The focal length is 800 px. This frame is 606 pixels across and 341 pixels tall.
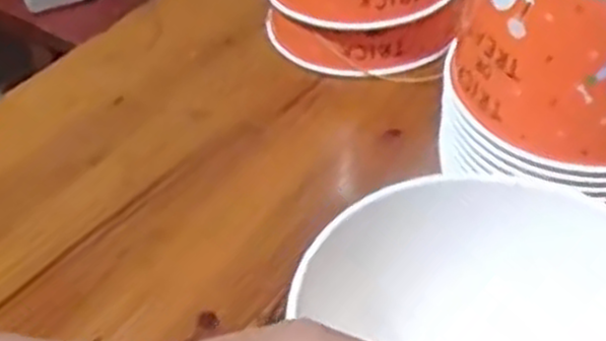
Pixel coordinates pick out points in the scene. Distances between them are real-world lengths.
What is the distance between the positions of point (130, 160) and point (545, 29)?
317 millimetres

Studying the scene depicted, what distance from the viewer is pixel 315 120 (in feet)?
2.00

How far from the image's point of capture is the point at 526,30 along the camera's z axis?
0.43 meters

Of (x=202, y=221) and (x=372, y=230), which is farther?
(x=202, y=221)

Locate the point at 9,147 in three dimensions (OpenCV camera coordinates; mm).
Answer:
(-223, -17, 627)

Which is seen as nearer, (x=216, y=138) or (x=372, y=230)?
(x=372, y=230)

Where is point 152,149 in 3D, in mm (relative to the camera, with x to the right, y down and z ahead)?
(-111, -15, 607)

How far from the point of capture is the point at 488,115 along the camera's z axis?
1.561 ft

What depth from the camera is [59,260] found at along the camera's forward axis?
534 mm

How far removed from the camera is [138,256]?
535 millimetres

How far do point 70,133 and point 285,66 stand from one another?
176mm

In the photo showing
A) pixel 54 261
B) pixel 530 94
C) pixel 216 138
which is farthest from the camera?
pixel 216 138

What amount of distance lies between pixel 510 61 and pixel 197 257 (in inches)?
9.38

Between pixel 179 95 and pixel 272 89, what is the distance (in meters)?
0.08

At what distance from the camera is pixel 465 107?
49.5cm

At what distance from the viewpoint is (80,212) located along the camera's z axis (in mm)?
562

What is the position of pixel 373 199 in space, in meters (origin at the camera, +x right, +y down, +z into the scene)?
(0.032, 0.013, 0.366)

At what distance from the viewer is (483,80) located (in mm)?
468

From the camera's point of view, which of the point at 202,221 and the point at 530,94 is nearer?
the point at 530,94

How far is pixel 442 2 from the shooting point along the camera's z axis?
0.60m

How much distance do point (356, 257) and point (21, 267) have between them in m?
0.27

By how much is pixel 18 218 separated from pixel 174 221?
109 millimetres

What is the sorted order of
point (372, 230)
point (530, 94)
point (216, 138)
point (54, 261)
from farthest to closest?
point (216, 138) > point (54, 261) > point (530, 94) > point (372, 230)
